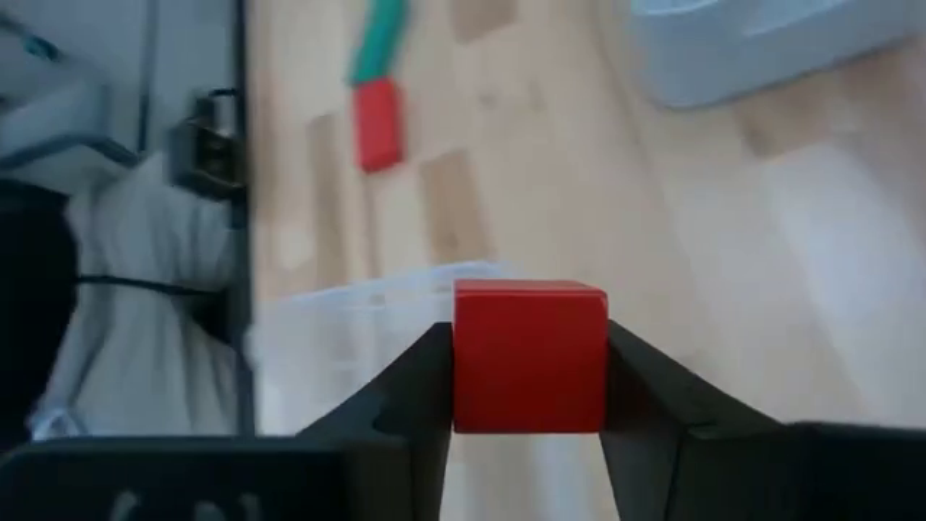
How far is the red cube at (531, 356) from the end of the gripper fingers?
Around 2.2 cm
